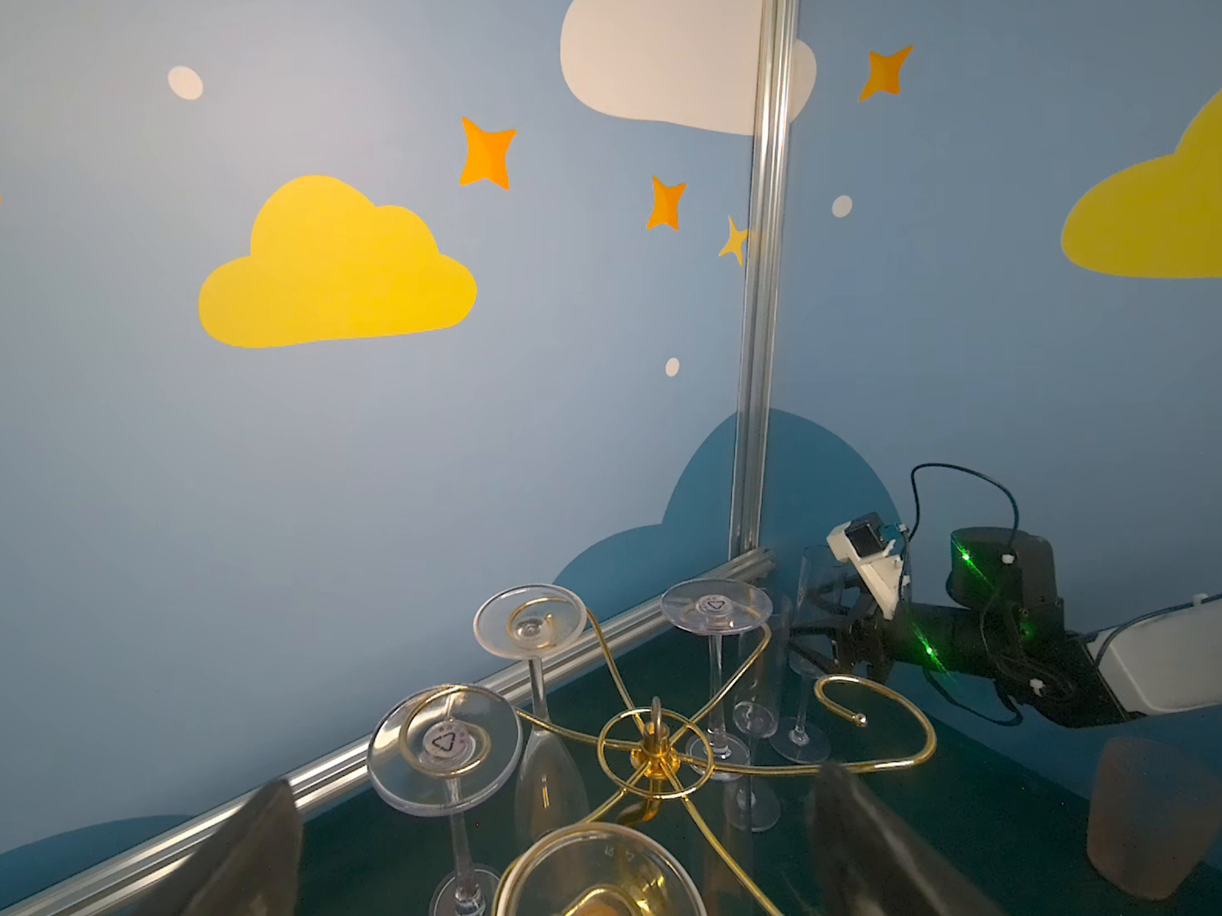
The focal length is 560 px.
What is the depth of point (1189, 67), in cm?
46.3
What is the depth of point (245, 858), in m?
0.076
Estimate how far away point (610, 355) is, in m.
0.685
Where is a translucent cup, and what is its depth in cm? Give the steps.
Pixel: (1150, 814)
Opposite edges: (1104, 878), (1186, 754)
Size in pixels = √((1186 − 1104)² + (878 − 754)²) = 149 px
True size ≈ 12.8 cm
Depth = focal length × true size / size in pixels = 560 × 12.8 / 149 = 48.1 cm
